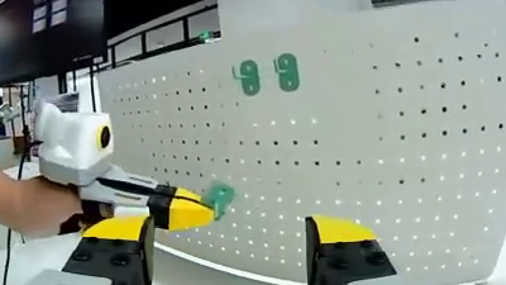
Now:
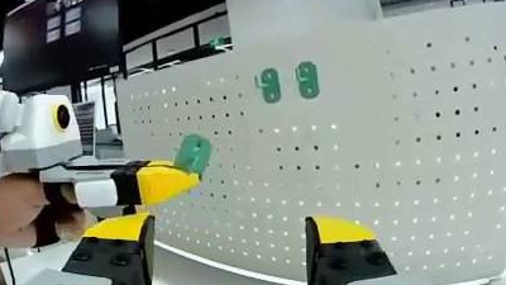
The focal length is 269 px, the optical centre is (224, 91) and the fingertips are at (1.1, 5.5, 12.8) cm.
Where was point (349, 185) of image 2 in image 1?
[330, 182]
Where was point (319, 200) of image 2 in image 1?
[298, 197]
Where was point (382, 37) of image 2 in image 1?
[367, 29]
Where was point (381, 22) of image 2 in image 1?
[367, 14]
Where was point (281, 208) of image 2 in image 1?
[259, 204]
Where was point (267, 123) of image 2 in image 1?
[246, 116]
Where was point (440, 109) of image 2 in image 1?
[427, 106]
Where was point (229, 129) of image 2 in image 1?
[208, 122]
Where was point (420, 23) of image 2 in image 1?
[408, 16]
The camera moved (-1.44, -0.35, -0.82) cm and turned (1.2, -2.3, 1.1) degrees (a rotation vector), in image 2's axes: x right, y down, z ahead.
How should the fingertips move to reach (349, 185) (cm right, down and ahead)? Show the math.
Match in image 1: (330, 182)
Lens distortion: too large to triangulate
Depth ≈ 29.1 cm
Right of the camera ≈ 15.4 cm
Down from the camera ≈ 11.6 cm
From the fingertips = (right, down, depth) − fingertips = (15.4, 11.6, 29.1) − (1.1, 5.5, 12.8) = (14.3, 6.1, 16.3) cm
Is that point where the fingertips would close? no
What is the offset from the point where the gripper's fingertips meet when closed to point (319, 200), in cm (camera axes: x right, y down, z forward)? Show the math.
Match in image 1: (298, 197)
Lens distortion: too large to triangulate
Depth ≈ 31.4 cm
Right of the camera ≈ 12.4 cm
Down from the camera ≈ 14.2 cm
From the fingertips = (right, down, depth) − fingertips = (12.4, 14.2, 31.4) − (1.1, 5.5, 12.8) = (11.3, 8.7, 18.6) cm
Is that point where the fingertips would close? no
